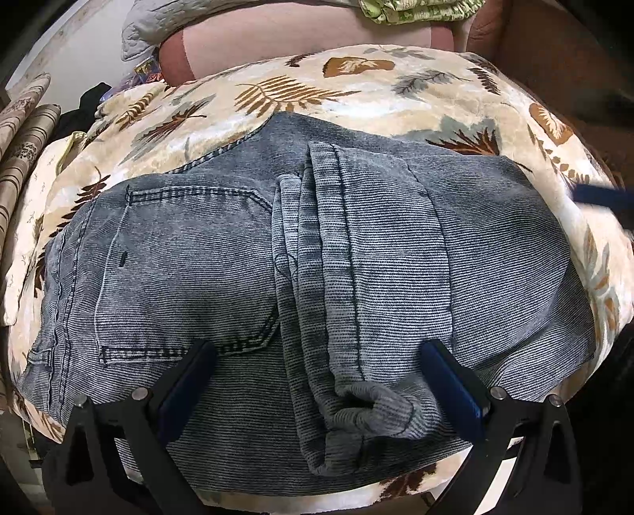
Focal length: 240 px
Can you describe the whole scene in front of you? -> A folded pair of grey pants lies on cream fabric printed with brown and grey leaves. More fabric and cushion-like items, including pink and green ones, are behind it. My two dark gripper fingers with blue pads reach in from the bottom of the view.
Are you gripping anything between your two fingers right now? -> No, my fingers are spread apart and nothing is gripped between them.
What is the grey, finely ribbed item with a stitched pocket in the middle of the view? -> A folded pair of pants
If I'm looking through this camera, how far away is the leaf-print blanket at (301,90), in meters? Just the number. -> 0.249
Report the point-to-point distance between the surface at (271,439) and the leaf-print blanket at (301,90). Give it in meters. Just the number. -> 0.347
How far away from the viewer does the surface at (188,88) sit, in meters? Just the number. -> 0.338
